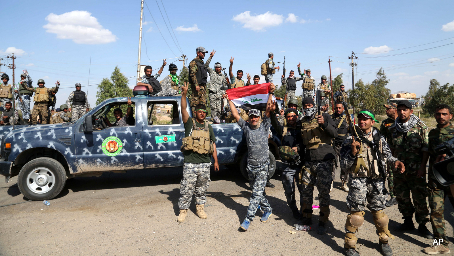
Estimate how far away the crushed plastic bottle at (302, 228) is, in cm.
425.8
